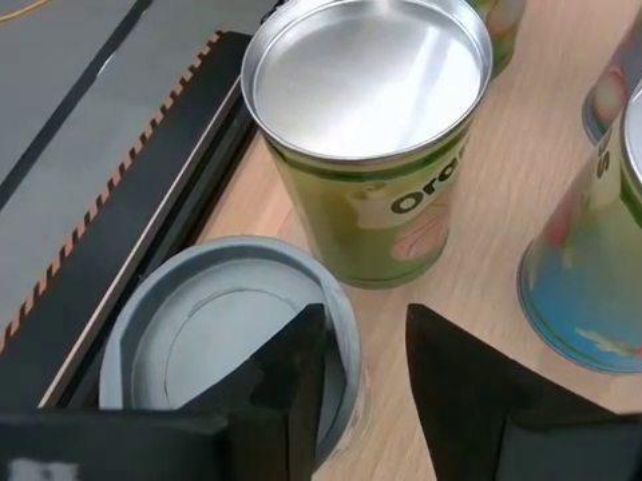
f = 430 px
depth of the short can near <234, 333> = 11 centimetres
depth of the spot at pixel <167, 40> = 157 centimetres
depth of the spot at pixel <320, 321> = 9 centimetres
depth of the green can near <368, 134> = 11 centimetres
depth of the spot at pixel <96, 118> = 145 centimetres
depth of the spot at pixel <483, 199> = 20 centimetres
